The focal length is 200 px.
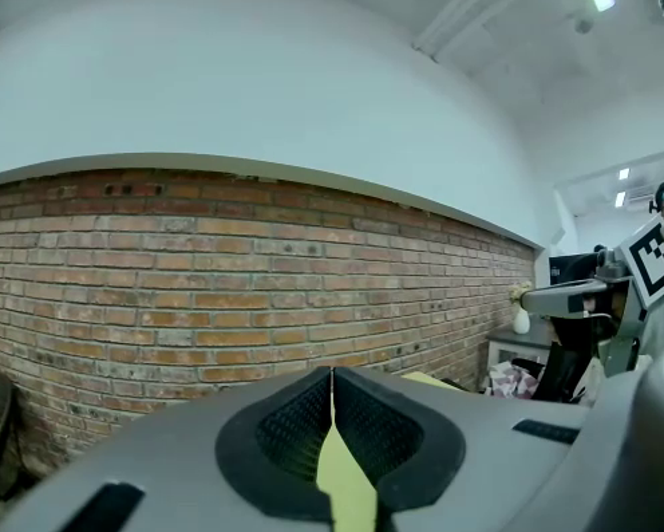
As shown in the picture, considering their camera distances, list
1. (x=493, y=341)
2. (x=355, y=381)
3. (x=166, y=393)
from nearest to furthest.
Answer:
(x=355, y=381)
(x=166, y=393)
(x=493, y=341)

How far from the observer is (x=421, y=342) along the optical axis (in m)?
0.852

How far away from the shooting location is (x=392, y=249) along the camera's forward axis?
0.830 metres

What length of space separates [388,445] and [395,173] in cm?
79.4

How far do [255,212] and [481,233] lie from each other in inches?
52.87

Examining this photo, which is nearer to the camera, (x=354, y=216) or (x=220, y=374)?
(x=220, y=374)

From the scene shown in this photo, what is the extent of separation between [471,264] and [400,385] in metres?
1.273

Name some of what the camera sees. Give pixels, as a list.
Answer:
- tablecloth (347, 497)

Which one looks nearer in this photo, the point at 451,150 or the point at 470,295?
the point at 451,150

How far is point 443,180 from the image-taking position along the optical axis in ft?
2.726

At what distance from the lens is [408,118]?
0.787 metres

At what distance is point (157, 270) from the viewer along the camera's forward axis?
48.6 cm

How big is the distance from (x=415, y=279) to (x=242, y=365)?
2.508 ft

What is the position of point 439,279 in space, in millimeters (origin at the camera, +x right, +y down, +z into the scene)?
(536, 65, 936)

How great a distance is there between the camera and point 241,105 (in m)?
0.490

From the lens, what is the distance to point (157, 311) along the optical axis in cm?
47.4

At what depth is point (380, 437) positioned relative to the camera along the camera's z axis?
0.068 meters

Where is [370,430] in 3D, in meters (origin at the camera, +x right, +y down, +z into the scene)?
(0.017, 0.074, 0.074)
